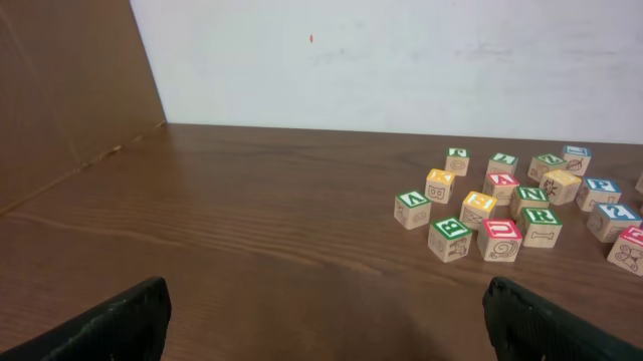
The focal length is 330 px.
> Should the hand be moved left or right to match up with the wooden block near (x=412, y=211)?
Right
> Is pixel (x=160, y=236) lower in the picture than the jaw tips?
No
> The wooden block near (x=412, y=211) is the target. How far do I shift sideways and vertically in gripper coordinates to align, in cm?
Right 9.8 centimetres, down 11.6 centimetres
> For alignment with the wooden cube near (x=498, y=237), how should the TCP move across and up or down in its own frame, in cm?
Right 16.8 centimetres, down 11.3 centimetres
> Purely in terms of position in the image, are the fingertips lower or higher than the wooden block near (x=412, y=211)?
Lower
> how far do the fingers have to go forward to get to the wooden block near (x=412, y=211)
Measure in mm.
238 millimetres
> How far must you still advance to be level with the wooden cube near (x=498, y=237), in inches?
7.3 inches
